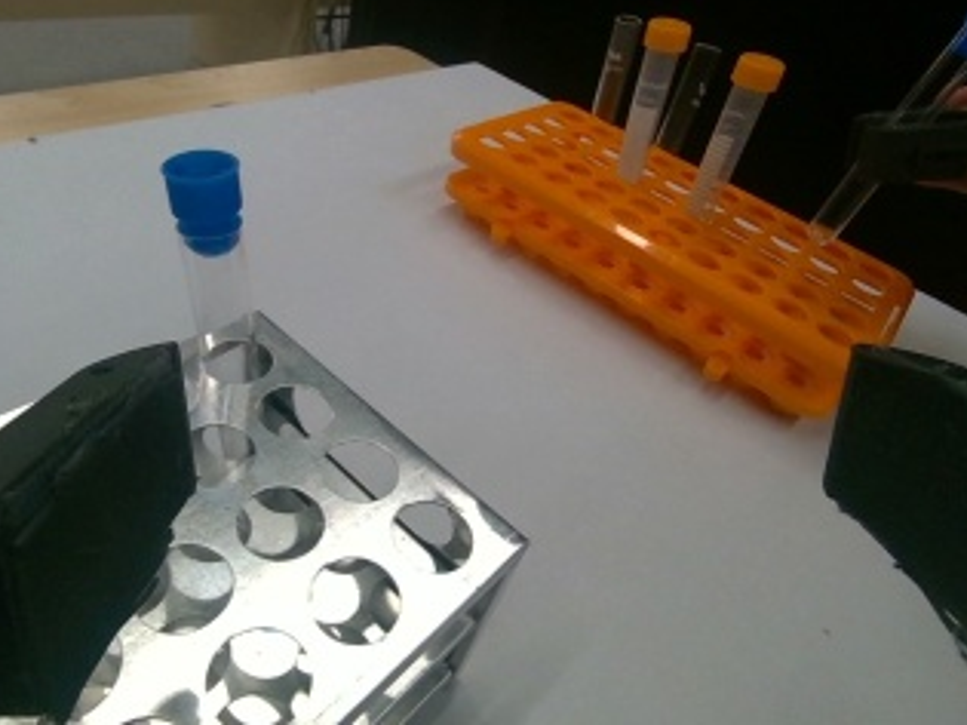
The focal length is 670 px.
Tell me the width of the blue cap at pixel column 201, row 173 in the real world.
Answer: 1.5 centimetres
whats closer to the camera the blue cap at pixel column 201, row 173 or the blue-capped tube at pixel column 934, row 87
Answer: The blue cap
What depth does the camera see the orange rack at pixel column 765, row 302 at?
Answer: 30.8 centimetres
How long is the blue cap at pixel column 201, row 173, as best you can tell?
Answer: 2.2 centimetres
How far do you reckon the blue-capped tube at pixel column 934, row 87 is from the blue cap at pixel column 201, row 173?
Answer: 31.7 centimetres
